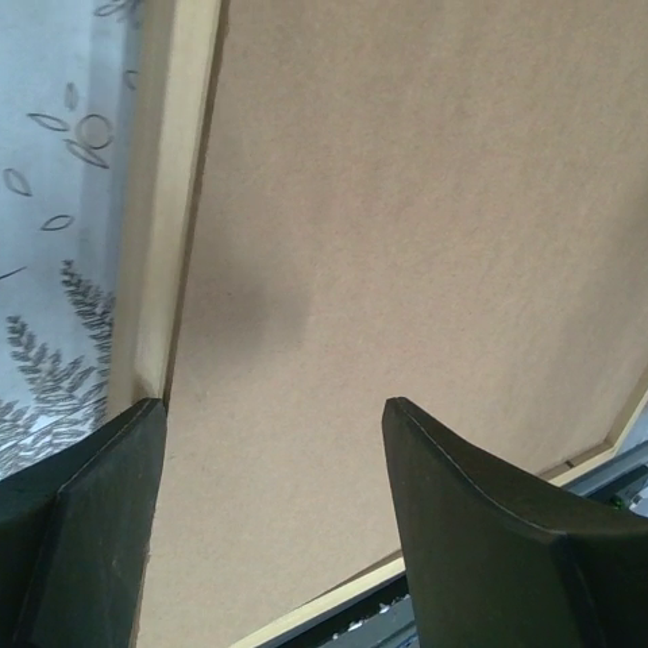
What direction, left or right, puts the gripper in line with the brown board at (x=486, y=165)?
Right
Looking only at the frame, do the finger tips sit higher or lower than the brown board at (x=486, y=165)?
Lower
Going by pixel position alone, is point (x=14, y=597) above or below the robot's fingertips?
Below
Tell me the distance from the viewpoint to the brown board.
19.1 cm
